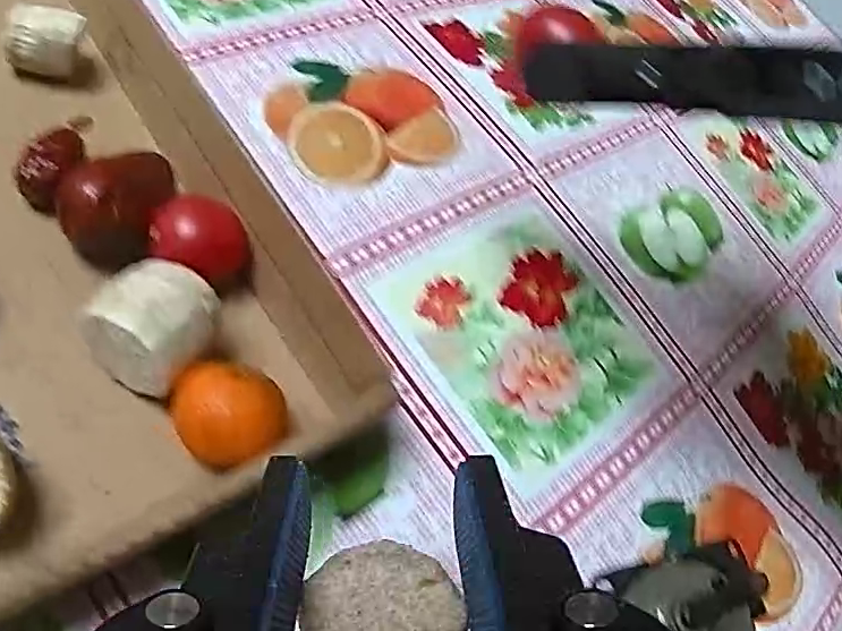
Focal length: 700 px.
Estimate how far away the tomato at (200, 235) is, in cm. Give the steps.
Real span ≈ 3.7 cm
Opposite edges: (155, 211), (252, 264)
Span in pixels = √((252 − 155)² + (264 − 211)²) = 111 px
Depth = focal length × real span ÷ span in pixels = 700 × 3.7 ÷ 111 = 23.3 cm
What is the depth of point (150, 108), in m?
0.26
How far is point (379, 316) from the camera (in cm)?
25.9
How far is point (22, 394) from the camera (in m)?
0.19
